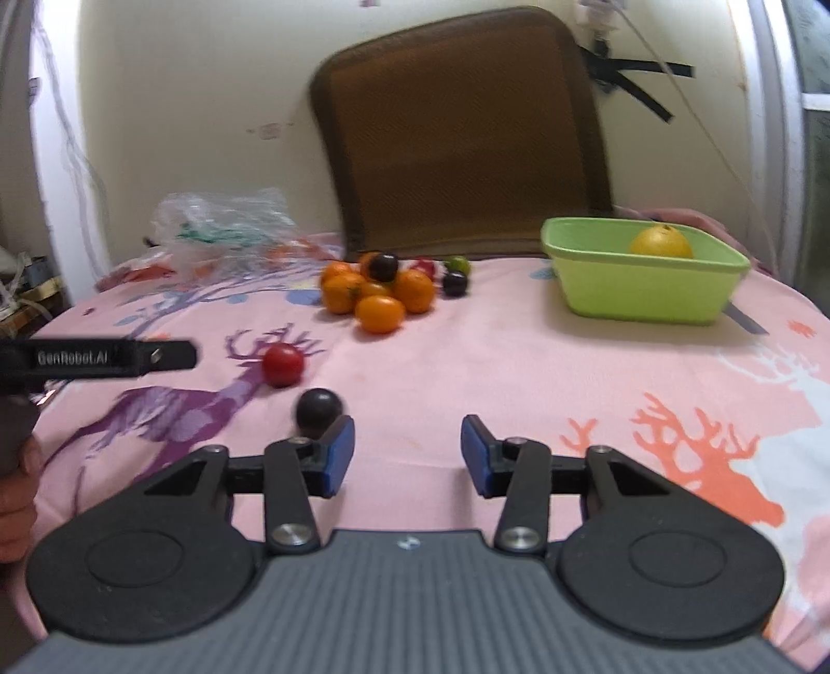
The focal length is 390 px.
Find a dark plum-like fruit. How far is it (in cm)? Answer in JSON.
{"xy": [318, 407], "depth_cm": 18.5}
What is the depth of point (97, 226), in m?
0.701
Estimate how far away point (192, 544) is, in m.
0.049
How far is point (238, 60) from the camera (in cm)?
48.1
